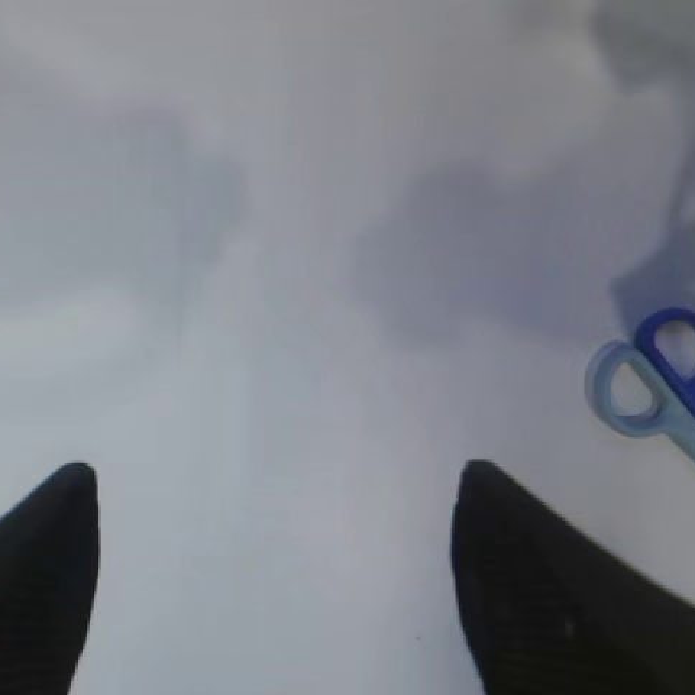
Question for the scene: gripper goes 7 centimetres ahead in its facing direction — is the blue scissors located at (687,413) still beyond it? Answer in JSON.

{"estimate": true}

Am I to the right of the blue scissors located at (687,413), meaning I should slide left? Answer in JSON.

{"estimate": false}

